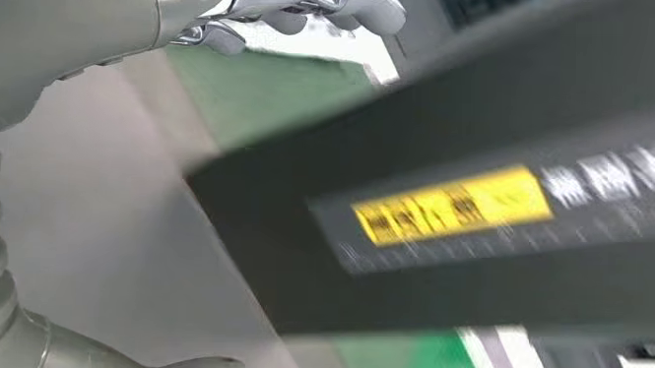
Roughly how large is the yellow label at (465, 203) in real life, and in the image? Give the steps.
True size: about 8.2 cm
Endpoints: (360, 221), (541, 191)
Size in pixels = sqrt((541 - 360)^2 + (221 - 191)^2) = 183 px
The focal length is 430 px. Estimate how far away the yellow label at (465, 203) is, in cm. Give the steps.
Depth = focal length * true size / size in pixels = 430 * 8.2 / 183 = 19.3 cm
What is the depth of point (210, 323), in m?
0.25
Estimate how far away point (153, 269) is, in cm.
23.7
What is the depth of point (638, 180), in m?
0.15
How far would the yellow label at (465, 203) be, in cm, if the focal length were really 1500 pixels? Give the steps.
Depth = focal length * true size / size in pixels = 1500 * 8.2 / 183 = 67.2 cm
